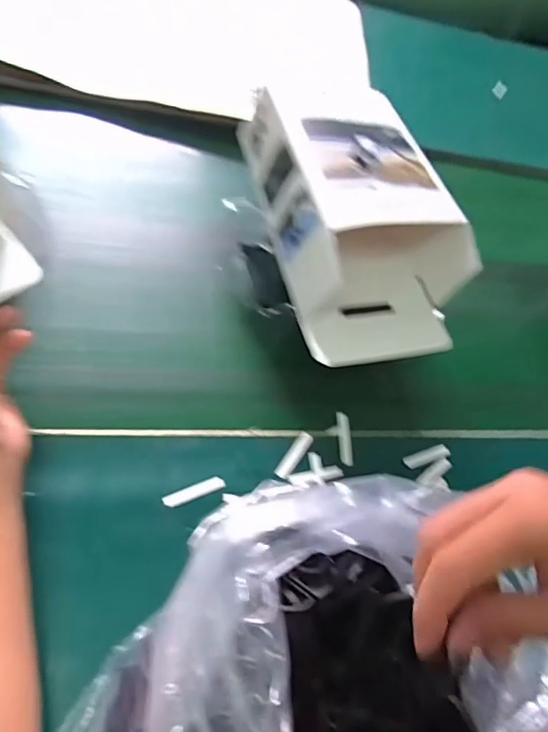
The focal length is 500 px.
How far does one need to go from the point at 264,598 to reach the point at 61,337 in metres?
0.29

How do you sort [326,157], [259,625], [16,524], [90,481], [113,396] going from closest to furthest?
[259,625]
[16,524]
[90,481]
[326,157]
[113,396]

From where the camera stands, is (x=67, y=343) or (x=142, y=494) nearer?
(x=142, y=494)

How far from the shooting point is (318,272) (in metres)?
0.40

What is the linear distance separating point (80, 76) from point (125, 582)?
1.751 ft

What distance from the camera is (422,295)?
0.46m

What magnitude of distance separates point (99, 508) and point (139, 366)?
153 millimetres

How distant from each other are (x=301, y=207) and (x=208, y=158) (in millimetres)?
217

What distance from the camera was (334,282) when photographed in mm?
395

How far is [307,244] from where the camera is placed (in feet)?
1.32

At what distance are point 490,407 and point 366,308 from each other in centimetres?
42.3

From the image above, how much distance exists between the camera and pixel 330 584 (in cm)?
32.6

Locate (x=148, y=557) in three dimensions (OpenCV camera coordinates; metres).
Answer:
(-0.091, 0.138, 0.365)

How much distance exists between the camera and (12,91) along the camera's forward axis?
0.52 metres

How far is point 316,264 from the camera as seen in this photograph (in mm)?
396

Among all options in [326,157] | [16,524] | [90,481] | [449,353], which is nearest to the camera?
[16,524]

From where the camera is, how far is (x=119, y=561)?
1.173ft

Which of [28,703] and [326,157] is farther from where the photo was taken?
[326,157]

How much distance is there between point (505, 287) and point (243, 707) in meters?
0.74

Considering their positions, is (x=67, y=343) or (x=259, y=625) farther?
(x=67, y=343)

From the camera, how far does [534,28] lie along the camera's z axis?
1.43 meters

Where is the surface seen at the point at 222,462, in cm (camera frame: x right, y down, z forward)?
(-4.1, 7.8, 40.8)

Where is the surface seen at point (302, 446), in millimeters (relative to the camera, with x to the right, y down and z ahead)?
(24, 68, 427)
